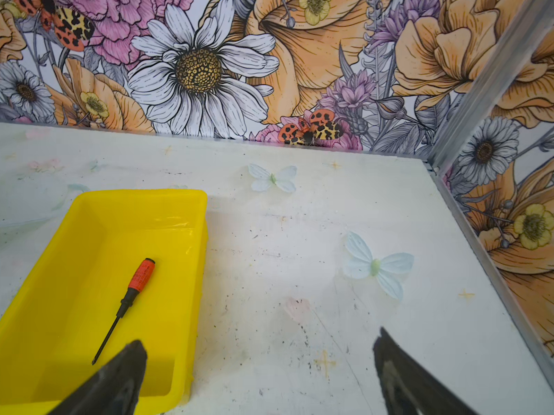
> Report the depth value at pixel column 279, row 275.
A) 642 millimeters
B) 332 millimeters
B
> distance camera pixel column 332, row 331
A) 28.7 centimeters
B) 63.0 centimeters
A
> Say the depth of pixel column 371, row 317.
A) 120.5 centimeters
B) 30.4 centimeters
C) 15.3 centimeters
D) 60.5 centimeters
B
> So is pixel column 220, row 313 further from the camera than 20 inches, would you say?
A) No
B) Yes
A
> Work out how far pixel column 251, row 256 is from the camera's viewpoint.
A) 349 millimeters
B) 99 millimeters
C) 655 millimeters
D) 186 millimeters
A
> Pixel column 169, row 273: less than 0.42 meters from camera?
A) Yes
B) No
A
